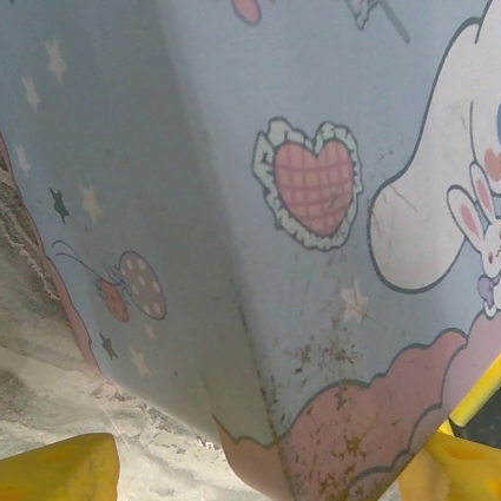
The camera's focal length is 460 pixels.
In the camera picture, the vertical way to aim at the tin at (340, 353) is up.
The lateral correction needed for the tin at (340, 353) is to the right.
